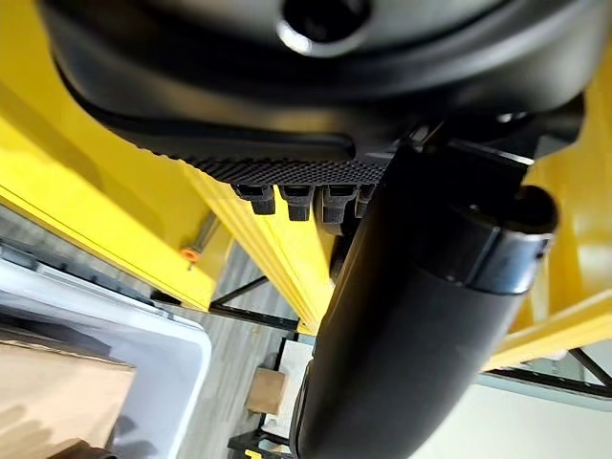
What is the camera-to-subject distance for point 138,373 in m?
0.418

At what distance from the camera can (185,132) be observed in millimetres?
61

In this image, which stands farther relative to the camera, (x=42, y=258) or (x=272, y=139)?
(x=42, y=258)

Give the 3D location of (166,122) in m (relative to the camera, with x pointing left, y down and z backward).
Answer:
(0.031, -0.024, -0.059)

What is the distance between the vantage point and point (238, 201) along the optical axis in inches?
8.25

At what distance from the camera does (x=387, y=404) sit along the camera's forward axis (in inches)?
2.85

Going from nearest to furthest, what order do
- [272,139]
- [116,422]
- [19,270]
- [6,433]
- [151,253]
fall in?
[272,139] → [19,270] → [6,433] → [116,422] → [151,253]

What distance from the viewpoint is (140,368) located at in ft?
1.380

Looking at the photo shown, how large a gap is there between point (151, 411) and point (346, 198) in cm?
44.9

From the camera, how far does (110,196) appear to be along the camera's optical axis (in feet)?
1.733

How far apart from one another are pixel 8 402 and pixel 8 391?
0.037 ft

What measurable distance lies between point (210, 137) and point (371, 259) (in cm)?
4.3

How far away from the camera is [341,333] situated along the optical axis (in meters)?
0.071

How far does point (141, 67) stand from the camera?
0.159 feet

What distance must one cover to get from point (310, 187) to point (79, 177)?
1.712 ft

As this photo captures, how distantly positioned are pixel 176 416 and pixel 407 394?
0.453 m

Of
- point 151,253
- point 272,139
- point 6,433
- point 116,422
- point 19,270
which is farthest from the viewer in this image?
point 151,253

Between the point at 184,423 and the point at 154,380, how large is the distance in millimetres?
73

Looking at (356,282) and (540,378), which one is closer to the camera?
(356,282)

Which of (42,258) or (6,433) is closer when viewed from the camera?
(42,258)

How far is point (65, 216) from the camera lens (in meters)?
0.464

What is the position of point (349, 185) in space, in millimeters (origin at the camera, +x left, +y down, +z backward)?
(-10, -19, -100)

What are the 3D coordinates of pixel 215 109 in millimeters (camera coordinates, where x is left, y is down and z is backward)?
(20, -25, -55)
